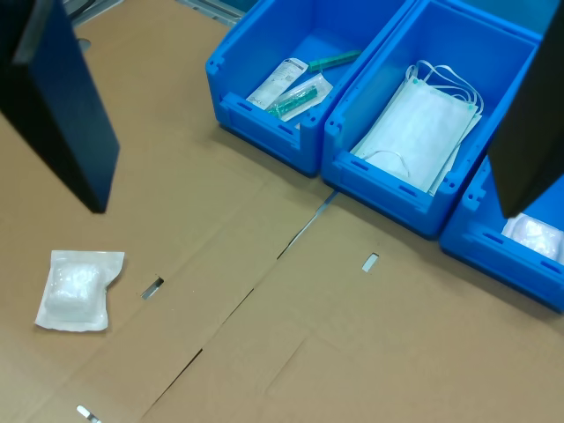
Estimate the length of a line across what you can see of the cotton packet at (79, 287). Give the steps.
Actual size ≈ 8.0 cm
Opposite edges: (69, 331), (88, 251)
Size in pixels = sqrt((88 - 69)^2 + (331 - 251)^2) = 82 px
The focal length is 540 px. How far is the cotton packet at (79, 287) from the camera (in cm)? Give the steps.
Distance from the camera = focal length * actual size / size in pixels = 540 * 8.0 / 82 = 52.7 cm
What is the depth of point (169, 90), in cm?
73.8
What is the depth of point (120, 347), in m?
0.509
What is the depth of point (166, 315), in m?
0.533
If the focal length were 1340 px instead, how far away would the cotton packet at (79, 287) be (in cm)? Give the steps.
Distance from the camera = focal length * actual size / size in pixels = 1340 * 8.0 / 82 = 130.7 cm
